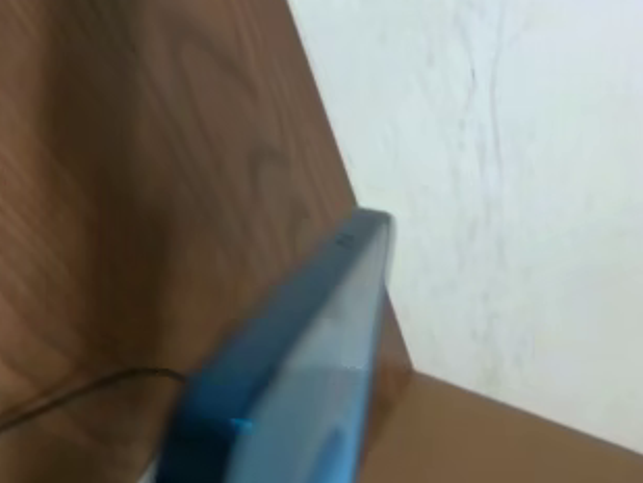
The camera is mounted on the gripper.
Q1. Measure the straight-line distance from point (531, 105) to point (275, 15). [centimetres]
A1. ~19.8 centimetres

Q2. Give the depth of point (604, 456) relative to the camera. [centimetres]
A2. Looks like 85.2 centimetres.

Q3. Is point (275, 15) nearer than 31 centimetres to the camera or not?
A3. No

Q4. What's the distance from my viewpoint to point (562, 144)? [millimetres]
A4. It's 508 millimetres away.

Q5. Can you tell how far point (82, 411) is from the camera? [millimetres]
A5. It's about 451 millimetres away.

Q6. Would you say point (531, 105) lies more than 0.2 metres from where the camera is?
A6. Yes

